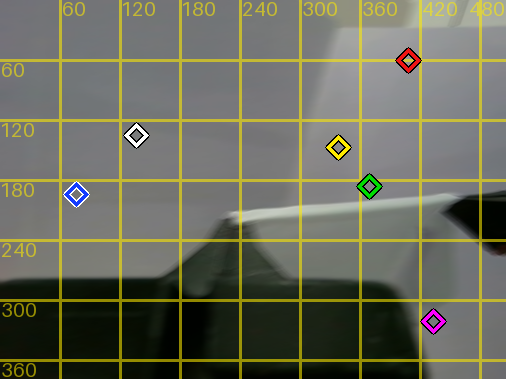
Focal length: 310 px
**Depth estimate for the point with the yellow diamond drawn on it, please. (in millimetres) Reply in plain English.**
That's 1009 millimetres.

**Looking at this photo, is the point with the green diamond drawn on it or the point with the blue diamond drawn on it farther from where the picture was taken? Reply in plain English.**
It's the point with the green diamond drawn on it.

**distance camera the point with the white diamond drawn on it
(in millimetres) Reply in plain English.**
764 millimetres or so.

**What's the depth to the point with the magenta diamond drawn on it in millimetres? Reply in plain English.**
Close to 794 millimetres.

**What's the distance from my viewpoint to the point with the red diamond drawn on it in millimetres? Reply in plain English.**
Somewhere near 839 millimetres.

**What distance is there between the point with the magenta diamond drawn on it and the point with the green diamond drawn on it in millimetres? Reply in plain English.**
Around 395 millimetres, point to point.

